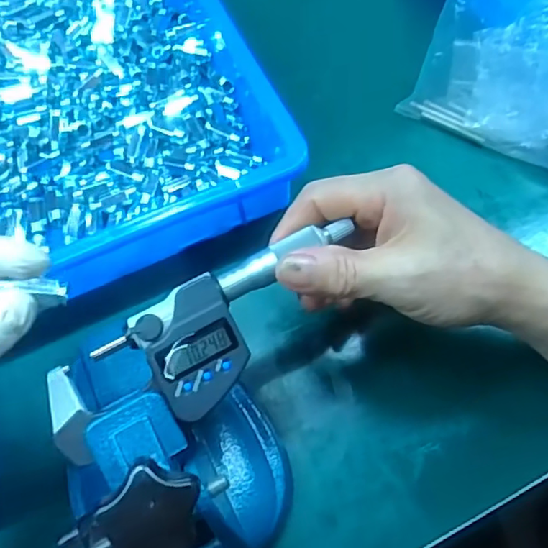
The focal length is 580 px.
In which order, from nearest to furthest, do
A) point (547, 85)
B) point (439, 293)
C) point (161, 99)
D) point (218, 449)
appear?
point (439, 293)
point (218, 449)
point (547, 85)
point (161, 99)

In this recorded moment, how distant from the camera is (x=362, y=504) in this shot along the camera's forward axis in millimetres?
320

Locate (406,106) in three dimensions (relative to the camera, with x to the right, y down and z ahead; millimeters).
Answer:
(101, -128, 425)

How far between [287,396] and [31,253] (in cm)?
16.7

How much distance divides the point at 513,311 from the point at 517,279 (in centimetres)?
1.6

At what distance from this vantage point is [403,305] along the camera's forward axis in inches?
10.61

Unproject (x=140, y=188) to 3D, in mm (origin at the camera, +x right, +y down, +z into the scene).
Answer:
(-87, -57, 386)

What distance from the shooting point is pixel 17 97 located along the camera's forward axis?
404 millimetres

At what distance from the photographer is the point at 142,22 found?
430 millimetres

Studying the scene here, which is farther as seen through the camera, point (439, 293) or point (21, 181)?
point (21, 181)

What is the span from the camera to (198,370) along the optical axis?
0.267 meters

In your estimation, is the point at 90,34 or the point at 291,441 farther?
the point at 90,34

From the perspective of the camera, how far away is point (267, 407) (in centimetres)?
34.4

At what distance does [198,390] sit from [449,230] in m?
0.137

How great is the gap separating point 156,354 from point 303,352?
0.119m

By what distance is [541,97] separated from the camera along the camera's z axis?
0.378 meters

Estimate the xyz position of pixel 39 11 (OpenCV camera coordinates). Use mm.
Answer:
(-172, -194, 432)

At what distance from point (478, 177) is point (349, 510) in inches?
9.39

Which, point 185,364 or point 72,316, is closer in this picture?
point 185,364

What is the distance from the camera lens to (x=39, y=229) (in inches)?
15.43

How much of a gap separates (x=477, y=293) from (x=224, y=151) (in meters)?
0.213

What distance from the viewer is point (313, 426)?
34.1cm

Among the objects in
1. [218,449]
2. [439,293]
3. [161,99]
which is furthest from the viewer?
[161,99]
